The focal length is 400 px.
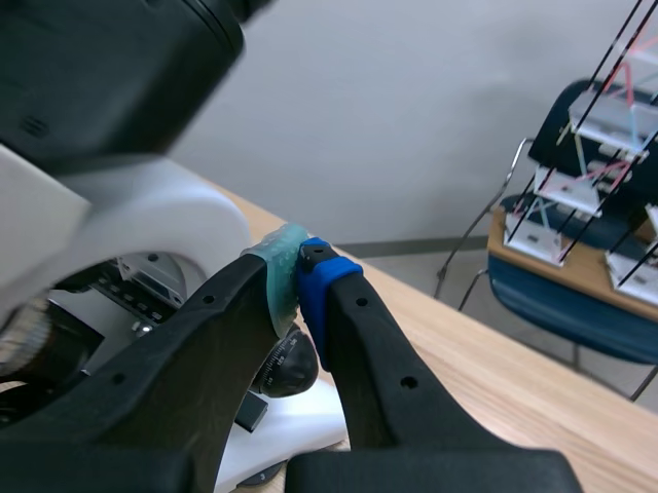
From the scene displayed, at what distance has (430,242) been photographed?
162.5 centimetres

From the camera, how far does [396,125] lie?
1.205 meters

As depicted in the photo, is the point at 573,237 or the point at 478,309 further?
the point at 478,309

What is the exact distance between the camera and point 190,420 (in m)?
0.077

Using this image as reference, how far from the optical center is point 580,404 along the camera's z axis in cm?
42.9

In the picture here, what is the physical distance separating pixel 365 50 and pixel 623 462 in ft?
3.187

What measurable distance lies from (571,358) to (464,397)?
1.225m

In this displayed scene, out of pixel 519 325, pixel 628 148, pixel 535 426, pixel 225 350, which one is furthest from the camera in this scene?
pixel 519 325

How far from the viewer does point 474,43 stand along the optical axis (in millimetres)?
1087

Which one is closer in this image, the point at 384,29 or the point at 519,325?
the point at 384,29

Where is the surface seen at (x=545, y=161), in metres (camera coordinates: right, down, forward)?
(0.556, -0.219, 1.058)

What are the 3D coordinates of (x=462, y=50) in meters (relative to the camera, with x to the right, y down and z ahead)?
(0.346, -0.530, 1.092)

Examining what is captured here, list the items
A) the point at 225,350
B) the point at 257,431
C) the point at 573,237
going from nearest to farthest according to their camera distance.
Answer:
the point at 225,350, the point at 257,431, the point at 573,237

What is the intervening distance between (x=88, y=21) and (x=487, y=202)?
1573 mm

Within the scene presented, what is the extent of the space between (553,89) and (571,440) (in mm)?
1188

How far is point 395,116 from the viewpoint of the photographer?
118.1 centimetres

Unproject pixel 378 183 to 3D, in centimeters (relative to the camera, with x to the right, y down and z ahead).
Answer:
(14.4, -20.3, 134.1)

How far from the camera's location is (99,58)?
4.40 inches

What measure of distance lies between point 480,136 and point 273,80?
2.306 ft

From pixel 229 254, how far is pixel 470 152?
1293 millimetres

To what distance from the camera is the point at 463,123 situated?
1.263 meters

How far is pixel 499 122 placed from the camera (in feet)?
4.250

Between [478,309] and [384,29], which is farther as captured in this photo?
[478,309]
